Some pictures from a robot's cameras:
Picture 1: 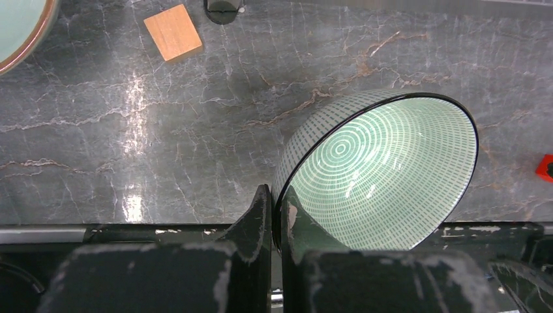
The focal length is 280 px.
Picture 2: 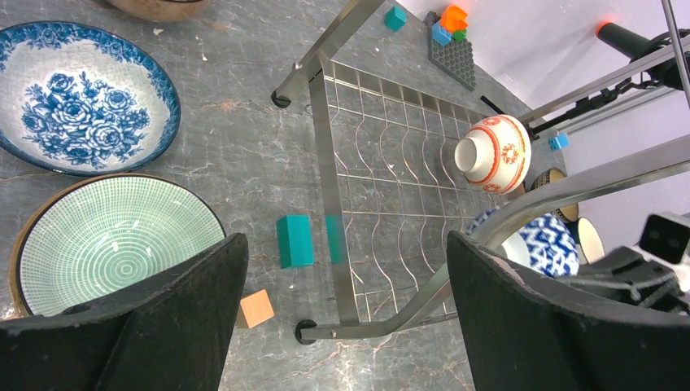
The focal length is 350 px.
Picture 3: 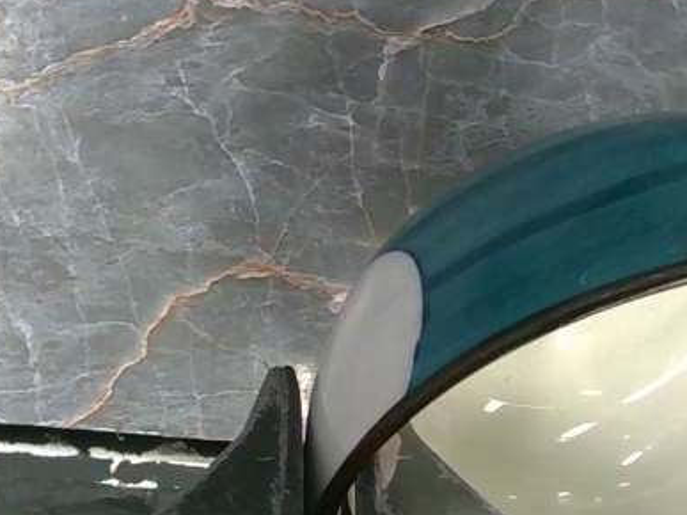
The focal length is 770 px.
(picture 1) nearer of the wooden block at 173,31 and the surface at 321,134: the surface at 321,134
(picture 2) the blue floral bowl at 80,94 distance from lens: 279 mm
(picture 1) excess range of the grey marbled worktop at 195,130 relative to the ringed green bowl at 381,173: 32 mm
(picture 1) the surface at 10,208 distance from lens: 181 mm
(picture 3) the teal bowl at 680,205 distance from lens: 88 mm
